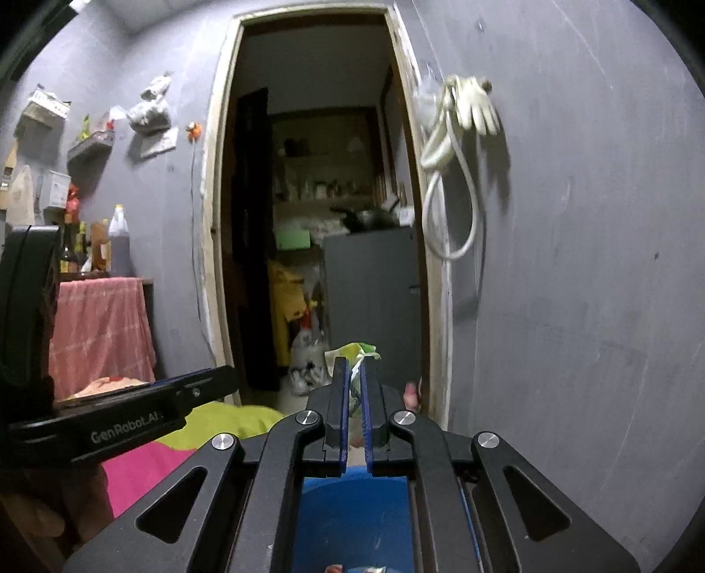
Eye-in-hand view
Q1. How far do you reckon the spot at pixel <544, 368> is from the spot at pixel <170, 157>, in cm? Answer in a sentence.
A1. The spot at pixel <544, 368> and the spot at pixel <170, 157> are 123.5 centimetres apart.

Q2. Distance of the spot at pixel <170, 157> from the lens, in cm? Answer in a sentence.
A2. Measured from the camera, the spot at pixel <170, 157> is 69.3 centimetres away.

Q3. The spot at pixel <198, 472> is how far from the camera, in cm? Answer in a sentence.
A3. The estimated depth of the spot at pixel <198, 472> from the camera is 5.0 centimetres.

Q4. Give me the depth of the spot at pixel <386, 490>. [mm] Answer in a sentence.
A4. The spot at pixel <386, 490> sits 323 millimetres from the camera.

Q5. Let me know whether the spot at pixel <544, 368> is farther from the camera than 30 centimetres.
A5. yes

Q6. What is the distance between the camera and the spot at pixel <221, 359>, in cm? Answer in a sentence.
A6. In this image, the depth of the spot at pixel <221, 359> is roughly 77.1 centimetres.

